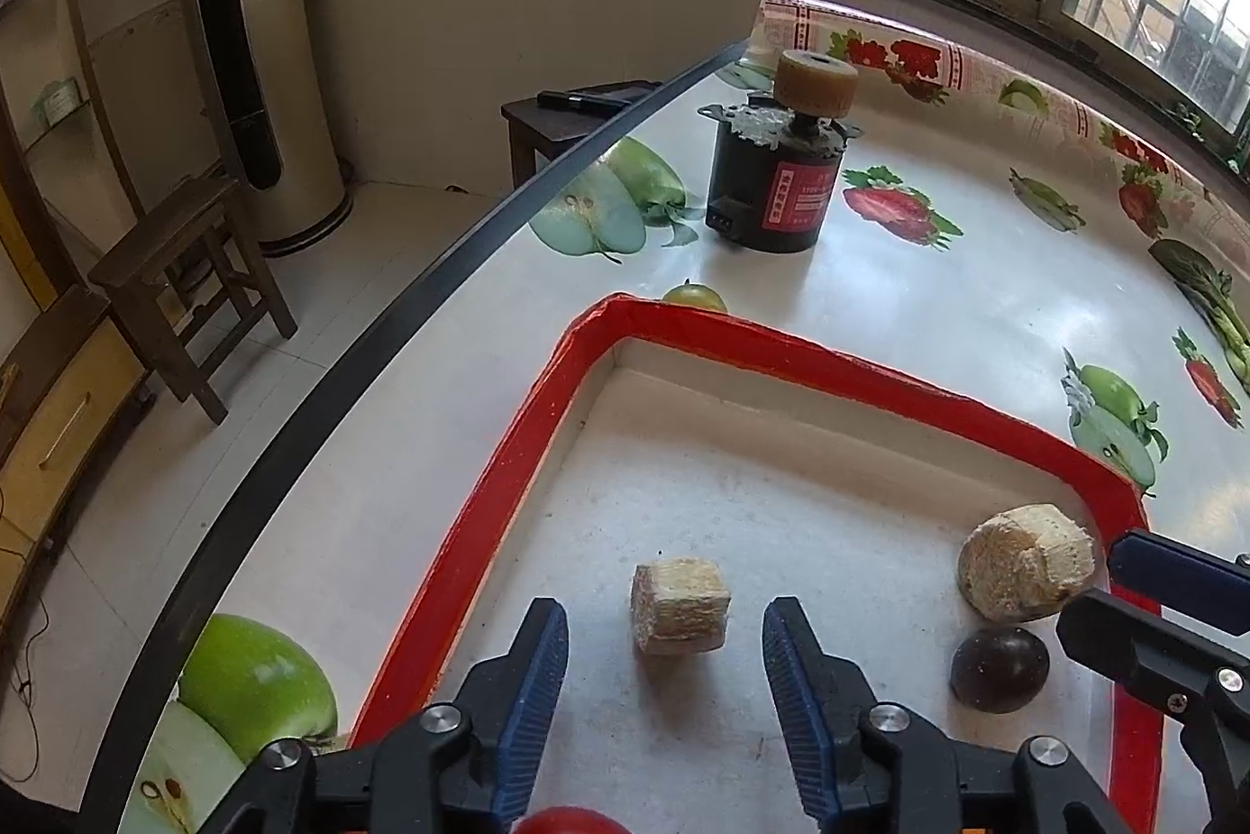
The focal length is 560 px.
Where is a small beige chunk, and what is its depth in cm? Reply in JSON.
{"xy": [679, 607], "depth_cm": 12.1}
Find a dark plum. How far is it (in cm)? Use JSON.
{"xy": [999, 671], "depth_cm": 11.8}
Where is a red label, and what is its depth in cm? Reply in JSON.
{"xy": [801, 197], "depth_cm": 21.5}
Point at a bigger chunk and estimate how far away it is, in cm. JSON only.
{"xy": [1024, 561], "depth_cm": 12.6}
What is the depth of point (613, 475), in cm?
16.5
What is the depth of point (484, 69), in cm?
117.4
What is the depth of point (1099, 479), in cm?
15.2
